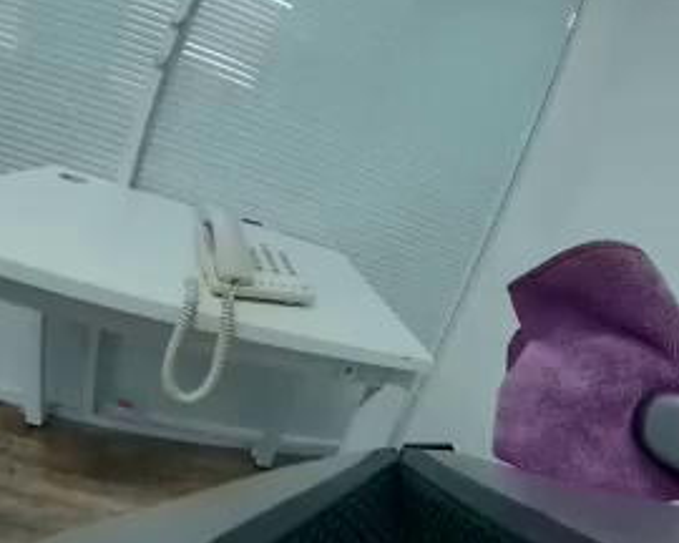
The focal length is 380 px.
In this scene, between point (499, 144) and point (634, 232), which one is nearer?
point (634, 232)

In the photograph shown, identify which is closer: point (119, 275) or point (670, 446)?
point (670, 446)

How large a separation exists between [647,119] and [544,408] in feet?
3.93

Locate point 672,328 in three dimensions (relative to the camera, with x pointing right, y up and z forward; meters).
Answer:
(0.125, -0.023, 0.111)

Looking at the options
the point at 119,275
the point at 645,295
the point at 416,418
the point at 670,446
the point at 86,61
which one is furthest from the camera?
the point at 416,418

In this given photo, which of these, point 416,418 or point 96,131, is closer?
point 96,131

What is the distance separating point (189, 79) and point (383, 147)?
1.799ft

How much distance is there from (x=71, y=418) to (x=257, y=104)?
1.07 meters

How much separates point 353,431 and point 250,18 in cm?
99.0

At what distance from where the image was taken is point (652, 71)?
33.09 inches

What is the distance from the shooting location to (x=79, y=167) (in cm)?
89.2

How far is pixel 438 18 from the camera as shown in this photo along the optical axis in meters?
0.95

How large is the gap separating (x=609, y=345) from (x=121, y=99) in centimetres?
109.0

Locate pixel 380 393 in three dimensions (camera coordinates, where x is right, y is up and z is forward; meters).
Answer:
(0.065, -0.201, 0.606)

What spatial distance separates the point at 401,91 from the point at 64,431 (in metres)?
1.39

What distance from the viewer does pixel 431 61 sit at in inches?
38.84

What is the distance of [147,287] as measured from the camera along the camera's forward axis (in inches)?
17.83

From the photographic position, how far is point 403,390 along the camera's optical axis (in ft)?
1.96

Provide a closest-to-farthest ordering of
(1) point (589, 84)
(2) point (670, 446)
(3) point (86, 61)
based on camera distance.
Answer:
(2) point (670, 446) < (3) point (86, 61) < (1) point (589, 84)

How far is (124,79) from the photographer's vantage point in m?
0.85

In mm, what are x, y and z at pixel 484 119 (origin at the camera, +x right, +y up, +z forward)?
(437, 475, 1066)

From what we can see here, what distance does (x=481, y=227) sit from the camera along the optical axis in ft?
3.87

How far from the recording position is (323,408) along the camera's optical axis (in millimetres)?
1275
